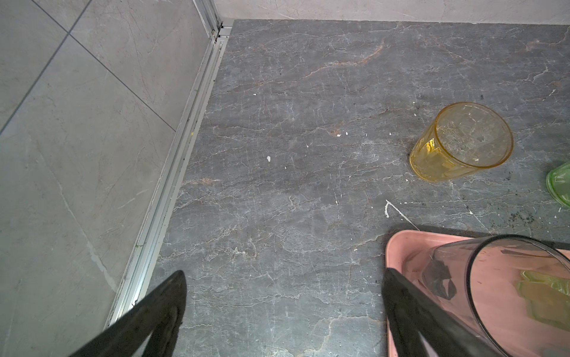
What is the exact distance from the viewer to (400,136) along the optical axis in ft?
1.123

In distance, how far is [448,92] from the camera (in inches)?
14.17

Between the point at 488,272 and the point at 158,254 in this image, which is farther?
the point at 158,254

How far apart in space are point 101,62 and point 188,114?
0.598 ft

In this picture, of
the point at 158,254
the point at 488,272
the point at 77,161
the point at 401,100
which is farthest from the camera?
the point at 401,100

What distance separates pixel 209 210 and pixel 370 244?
257 millimetres

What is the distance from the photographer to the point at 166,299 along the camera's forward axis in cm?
8.0

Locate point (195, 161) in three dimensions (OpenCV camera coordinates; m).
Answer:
(-0.165, -0.014, 0.367)

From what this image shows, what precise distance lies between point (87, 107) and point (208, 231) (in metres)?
0.232

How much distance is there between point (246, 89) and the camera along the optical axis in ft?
1.340

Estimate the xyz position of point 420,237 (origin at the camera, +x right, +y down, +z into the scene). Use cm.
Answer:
(19.2, 8.9, 28.2)

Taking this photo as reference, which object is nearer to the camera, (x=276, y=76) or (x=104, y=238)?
(x=104, y=238)

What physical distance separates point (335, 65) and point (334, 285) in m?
0.373

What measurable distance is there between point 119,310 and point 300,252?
0.323m

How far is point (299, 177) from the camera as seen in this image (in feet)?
1.103

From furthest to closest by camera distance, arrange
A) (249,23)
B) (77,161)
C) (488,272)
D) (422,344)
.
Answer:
1. (249,23)
2. (77,161)
3. (488,272)
4. (422,344)

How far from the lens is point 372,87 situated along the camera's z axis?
14.93 inches

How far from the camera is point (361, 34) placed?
42.5 centimetres

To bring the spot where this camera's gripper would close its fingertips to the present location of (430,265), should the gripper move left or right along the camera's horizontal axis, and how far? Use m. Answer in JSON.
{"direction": "right", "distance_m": 0.154}

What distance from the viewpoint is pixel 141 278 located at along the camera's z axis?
328mm

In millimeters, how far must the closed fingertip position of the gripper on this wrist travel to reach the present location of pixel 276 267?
218

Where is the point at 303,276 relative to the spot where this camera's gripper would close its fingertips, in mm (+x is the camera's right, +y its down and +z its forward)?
(28, 93, 194)

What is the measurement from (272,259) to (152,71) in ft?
1.242

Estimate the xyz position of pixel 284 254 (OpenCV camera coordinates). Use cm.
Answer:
(-0.1, 11.9, 30.0)

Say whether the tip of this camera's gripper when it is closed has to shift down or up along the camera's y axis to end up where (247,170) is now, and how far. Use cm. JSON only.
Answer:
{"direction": "up", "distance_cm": 5.0}

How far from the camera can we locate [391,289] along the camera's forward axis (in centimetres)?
8.9

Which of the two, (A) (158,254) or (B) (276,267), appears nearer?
(B) (276,267)
